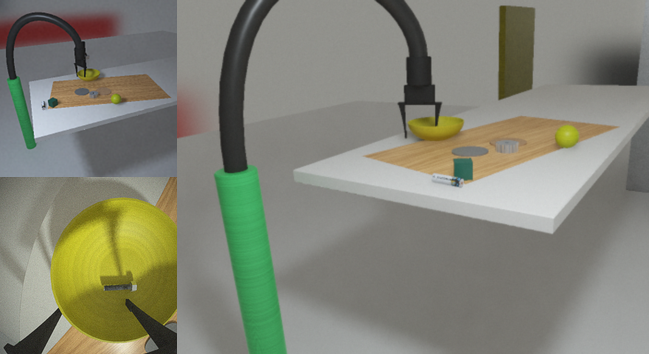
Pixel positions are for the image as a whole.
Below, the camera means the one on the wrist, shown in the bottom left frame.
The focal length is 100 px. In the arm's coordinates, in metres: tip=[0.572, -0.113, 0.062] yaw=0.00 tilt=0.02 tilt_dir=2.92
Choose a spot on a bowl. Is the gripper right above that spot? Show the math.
Bowl: pixel (116, 258)
Going straight down, the gripper lands at: (96, 301)
Offset right in the picture ≈ 0.028 m
Offset up in the picture ≈ 0.060 m
Picture right, in the arm's axes = (cos(yaw), sin(yaw)) = (cos(0.00), sin(0.00)) = (1.000, 0.000)
Picture up, in the arm's axes = (-sin(yaw), cos(yaw)) = (0.000, 1.000)
Move = offset right · picture right + offset up · picture up = 0.028 · (1.000, 0.000) + 0.060 · (0.000, 1.000) = (0.028, 0.060) m
Target = tip + move = (0.572, -0.113) + (0.028, 0.060) = (0.600, -0.053) m
Distance to move = √(0.028² + 0.060²) = 0.066 m
Lined up (within 0.02 m)? 0.066 ≥ 0.02, so no
